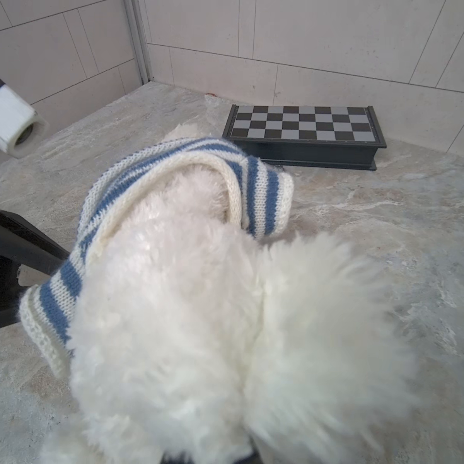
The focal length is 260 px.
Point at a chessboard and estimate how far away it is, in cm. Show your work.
Pixel: (299, 136)
Edge pixels: (224, 136), (383, 138)
Span in pixels = sqrt((383 - 224)^2 + (138 - 136)^2) = 159 px
Physical span ≈ 24.7 cm
Depth = focal length * physical span / span in pixels = 260 * 24.7 / 159 = 40.4 cm
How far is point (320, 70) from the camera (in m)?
0.50
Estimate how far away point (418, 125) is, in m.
0.46
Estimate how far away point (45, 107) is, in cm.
61.5
